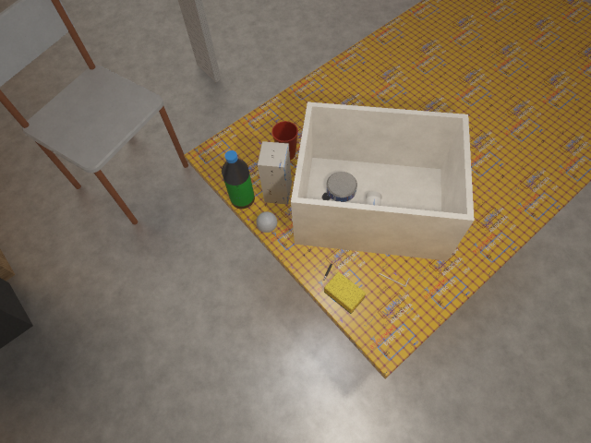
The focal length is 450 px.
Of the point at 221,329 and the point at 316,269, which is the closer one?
the point at 316,269

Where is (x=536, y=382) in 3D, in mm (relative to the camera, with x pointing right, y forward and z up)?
(924, 1714, -616)

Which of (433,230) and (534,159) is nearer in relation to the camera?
(433,230)

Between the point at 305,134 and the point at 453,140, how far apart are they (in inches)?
15.61

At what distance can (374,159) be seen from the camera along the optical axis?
1.295 metres

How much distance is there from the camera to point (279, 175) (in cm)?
113.6

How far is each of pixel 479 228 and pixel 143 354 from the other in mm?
1374

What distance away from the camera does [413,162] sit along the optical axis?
4.216ft

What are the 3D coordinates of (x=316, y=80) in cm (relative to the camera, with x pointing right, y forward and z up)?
(6.9, 148.0, 46.5)

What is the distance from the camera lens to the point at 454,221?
0.980 meters

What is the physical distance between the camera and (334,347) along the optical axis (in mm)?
1805

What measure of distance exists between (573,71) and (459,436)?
1.321m

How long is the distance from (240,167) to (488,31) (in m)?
1.058

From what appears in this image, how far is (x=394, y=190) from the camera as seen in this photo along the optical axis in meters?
1.264

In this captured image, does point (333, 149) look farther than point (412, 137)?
Yes

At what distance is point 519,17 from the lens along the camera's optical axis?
1590 millimetres

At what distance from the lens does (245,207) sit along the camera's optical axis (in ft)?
4.106
